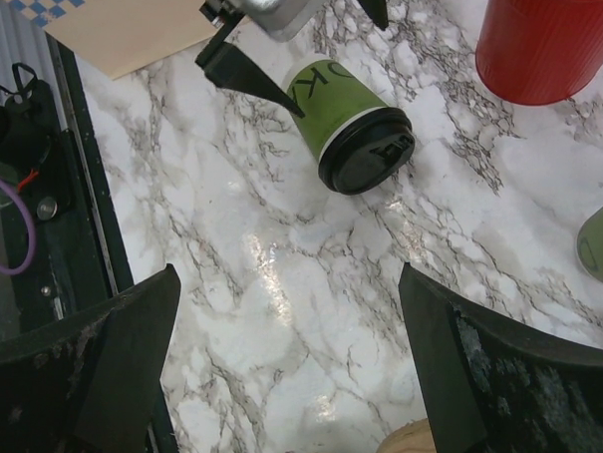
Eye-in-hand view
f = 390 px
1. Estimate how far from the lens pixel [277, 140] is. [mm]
421 mm
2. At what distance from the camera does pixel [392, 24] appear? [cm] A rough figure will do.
41 cm
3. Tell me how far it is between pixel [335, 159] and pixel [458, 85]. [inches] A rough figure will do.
6 in
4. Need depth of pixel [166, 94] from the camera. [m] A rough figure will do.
0.48 m
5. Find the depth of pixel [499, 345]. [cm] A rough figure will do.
8 cm
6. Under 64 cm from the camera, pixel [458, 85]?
Yes
